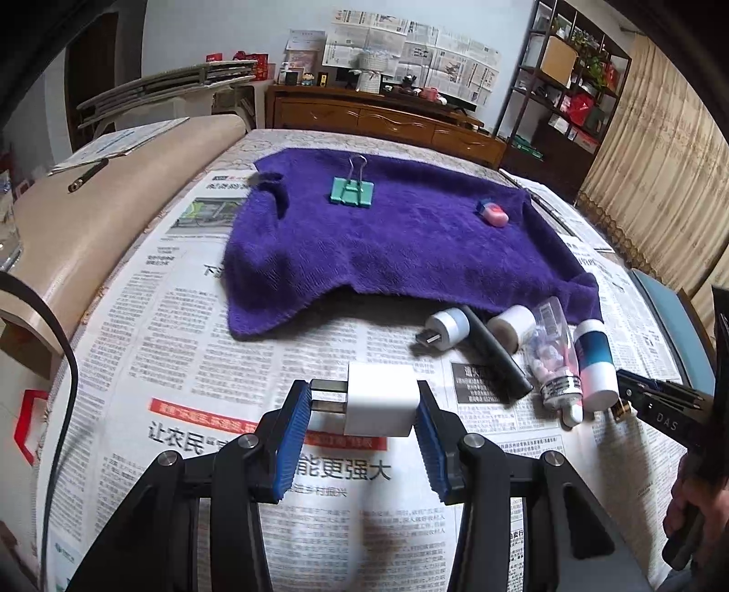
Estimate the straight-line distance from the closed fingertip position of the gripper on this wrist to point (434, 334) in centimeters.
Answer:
6.3

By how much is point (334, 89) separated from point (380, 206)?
6.023ft

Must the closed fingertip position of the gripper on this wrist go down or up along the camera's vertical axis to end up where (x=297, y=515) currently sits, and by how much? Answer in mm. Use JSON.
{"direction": "down", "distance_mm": 57}

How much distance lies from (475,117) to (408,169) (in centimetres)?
225.2

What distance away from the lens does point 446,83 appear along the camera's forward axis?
142.8cm

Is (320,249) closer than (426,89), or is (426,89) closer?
(320,249)

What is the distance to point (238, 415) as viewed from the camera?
0.422ft

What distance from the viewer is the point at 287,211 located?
0.239 metres

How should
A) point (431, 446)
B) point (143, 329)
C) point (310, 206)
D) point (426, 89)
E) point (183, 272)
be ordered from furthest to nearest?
point (426, 89), point (310, 206), point (183, 272), point (143, 329), point (431, 446)

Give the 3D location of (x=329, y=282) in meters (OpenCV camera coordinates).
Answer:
(-0.016, -0.018, 0.147)

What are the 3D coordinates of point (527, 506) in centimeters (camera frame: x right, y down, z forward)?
(4.9, 5.5, 5.7)

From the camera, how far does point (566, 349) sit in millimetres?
162

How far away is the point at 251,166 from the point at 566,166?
2.760m

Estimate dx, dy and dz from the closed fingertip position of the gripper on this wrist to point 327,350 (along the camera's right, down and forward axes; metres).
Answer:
(-0.019, -0.015, 0.032)

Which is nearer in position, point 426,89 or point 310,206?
point 310,206

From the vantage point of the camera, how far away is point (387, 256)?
166mm

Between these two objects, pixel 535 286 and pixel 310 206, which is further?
pixel 310 206

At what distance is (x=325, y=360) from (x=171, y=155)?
0.315m

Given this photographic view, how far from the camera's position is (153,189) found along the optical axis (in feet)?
0.697

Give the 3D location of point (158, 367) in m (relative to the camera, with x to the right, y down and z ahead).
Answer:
(-0.119, 0.030, 0.133)

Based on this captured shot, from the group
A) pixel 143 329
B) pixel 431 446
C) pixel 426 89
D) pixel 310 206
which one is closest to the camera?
pixel 431 446

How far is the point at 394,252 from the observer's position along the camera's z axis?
0.551 feet

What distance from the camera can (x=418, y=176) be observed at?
12.27 inches

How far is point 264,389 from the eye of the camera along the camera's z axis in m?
0.141

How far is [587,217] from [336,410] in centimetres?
301.5

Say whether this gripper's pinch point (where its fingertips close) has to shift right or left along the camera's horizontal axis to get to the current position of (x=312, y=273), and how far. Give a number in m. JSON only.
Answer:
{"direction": "left", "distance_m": 0.026}

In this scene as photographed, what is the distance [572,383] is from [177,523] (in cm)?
21.0
